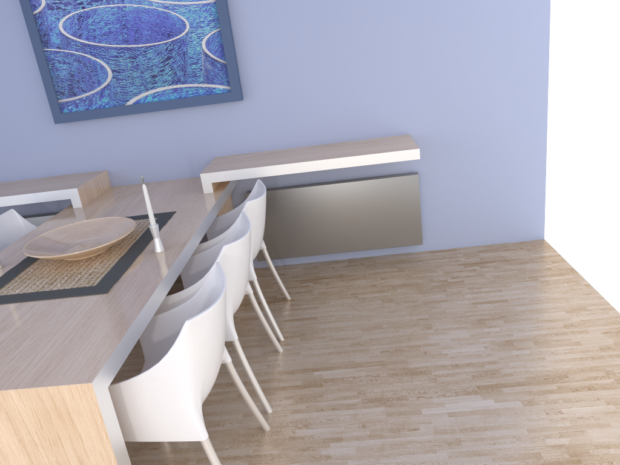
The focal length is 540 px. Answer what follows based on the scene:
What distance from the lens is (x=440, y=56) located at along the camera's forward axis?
3.34 meters

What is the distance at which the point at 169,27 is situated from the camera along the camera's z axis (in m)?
3.28

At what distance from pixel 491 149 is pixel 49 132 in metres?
2.95

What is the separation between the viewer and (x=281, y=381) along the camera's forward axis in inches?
101

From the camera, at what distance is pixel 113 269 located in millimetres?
2237

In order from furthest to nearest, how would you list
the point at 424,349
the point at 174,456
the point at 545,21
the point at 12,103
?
the point at 12,103 > the point at 545,21 > the point at 424,349 > the point at 174,456

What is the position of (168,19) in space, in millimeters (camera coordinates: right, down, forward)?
(-860, -1295, 3266)

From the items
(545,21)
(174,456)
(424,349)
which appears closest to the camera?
(174,456)

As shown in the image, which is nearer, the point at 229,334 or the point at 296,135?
the point at 229,334

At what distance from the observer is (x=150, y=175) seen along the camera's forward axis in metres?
3.69

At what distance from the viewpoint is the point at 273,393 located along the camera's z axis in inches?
98.2

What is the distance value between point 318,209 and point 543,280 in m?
1.47

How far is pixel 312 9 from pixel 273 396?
2.27m

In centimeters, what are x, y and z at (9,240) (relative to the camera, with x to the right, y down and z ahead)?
(-176, 4, 314)

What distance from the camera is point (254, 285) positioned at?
284cm

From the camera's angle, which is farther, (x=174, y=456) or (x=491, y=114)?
(x=491, y=114)

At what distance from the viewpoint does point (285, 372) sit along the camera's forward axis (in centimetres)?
264

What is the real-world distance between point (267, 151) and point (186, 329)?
217cm

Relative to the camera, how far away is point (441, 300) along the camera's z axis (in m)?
3.11

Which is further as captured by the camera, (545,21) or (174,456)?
(545,21)

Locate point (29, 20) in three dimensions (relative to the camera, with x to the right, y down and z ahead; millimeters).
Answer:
(-1724, -1300, 3299)

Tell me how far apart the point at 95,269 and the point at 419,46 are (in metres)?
2.32

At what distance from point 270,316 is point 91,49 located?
79.4 inches
